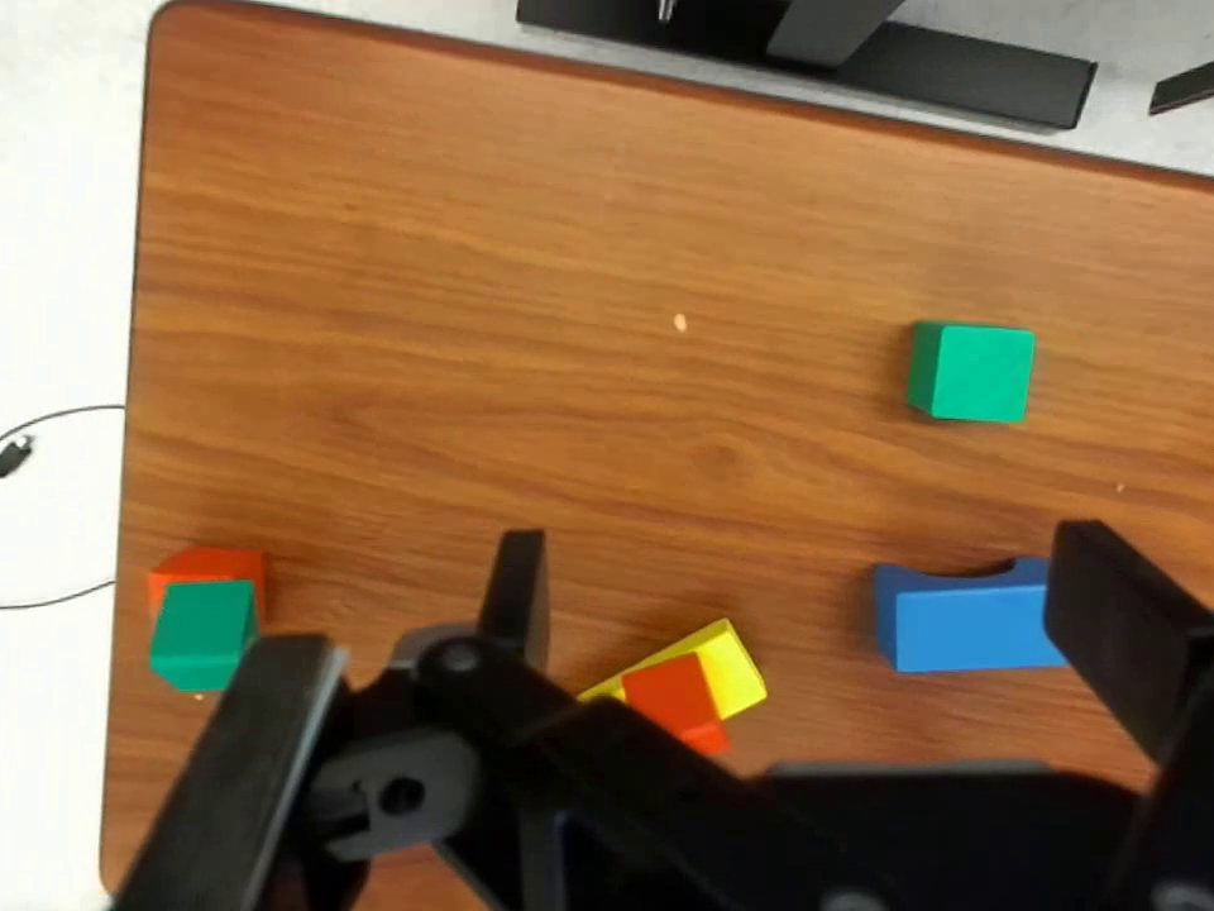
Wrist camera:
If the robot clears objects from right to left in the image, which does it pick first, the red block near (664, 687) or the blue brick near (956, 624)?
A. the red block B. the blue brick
B

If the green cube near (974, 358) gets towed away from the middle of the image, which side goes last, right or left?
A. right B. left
B

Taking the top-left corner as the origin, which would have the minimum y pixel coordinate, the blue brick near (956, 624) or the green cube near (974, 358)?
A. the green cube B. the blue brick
A

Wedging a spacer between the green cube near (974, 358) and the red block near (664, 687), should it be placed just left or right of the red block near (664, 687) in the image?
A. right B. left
A

